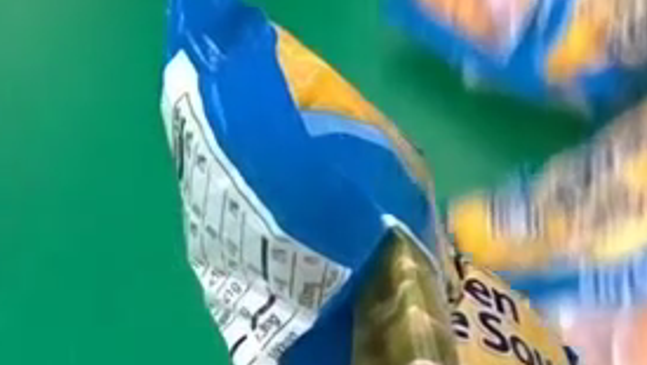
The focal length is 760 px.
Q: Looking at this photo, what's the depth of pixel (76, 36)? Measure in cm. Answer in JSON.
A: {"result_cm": 40.4}
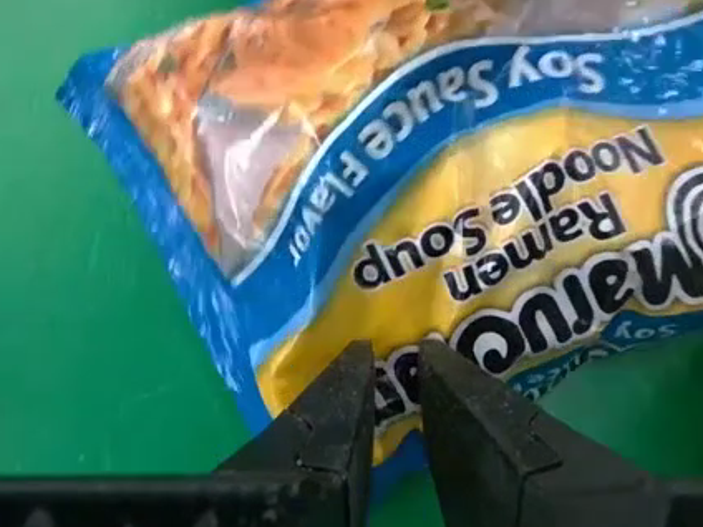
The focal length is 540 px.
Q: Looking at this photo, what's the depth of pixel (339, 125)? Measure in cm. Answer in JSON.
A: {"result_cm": 10.2}
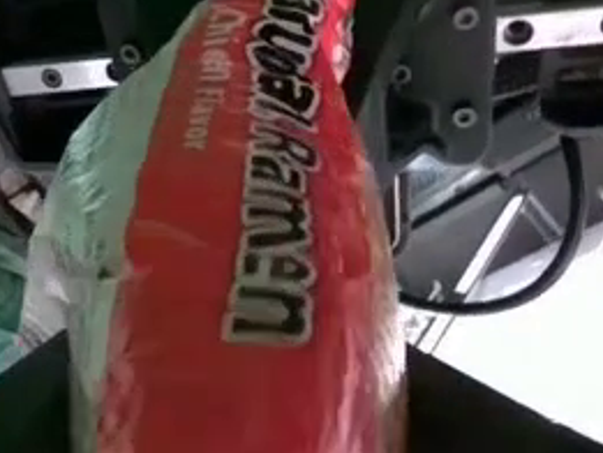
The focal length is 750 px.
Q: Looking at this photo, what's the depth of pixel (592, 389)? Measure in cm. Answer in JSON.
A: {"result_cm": 366.4}
